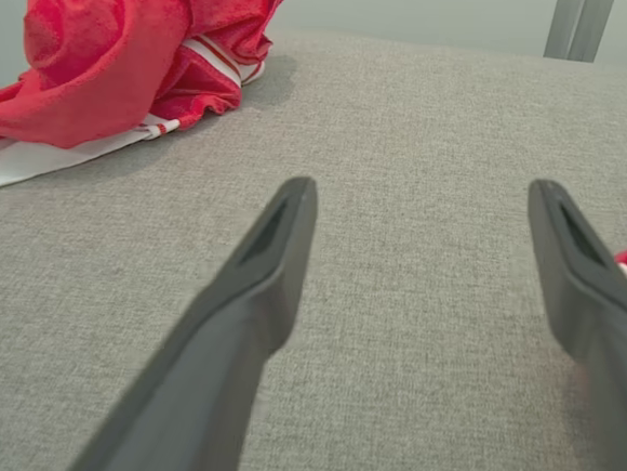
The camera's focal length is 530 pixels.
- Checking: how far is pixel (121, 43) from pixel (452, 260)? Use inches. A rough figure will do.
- It's about 7in.
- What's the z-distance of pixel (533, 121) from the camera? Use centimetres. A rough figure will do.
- Approximately 32cm.
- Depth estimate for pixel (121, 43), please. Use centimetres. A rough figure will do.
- Close to 25cm.
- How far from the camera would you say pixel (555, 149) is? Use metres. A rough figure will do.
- Pixel (555, 149) sits about 0.29m away.
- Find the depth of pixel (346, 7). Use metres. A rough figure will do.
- The depth is 0.70m.
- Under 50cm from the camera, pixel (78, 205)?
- yes
